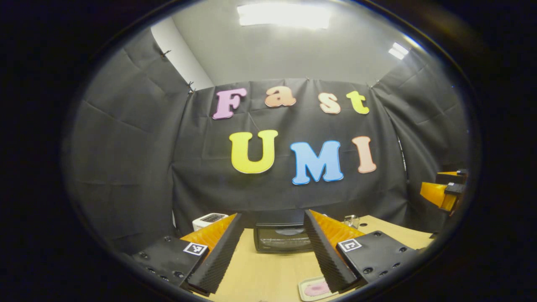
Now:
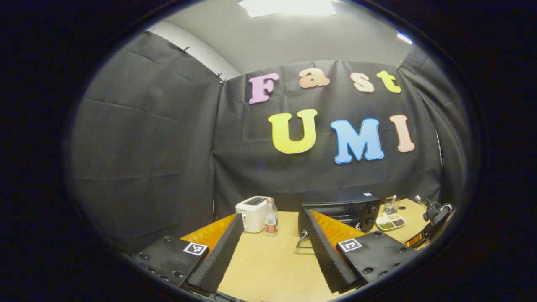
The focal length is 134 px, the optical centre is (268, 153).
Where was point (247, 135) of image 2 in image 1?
[207, 151]
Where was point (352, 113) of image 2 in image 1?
[313, 135]
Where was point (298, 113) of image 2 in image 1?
[259, 133]
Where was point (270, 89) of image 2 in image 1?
[235, 105]
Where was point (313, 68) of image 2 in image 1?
[281, 87]
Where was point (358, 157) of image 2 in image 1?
[316, 179]
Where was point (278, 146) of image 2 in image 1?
[236, 165]
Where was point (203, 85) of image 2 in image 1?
[172, 93]
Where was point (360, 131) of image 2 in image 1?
[320, 153]
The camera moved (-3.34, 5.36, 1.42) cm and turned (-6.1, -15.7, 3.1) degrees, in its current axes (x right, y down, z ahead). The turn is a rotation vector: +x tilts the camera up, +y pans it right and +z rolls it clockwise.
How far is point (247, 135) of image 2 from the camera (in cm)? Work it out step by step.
Same point in image 1: (207, 151)
Lens distortion: small
Without the rotation = (207, 151) rotated by (6.1, 15.7, -3.1) degrees = (247, 139)
Shift in y = 139 - 135 = 4 px, too small to triangulate
Depth ≈ 102.7 cm
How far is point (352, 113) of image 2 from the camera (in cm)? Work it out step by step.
Same point in image 1: (313, 135)
Lens distortion: too large to triangulate
Depth ≈ 79.0 cm
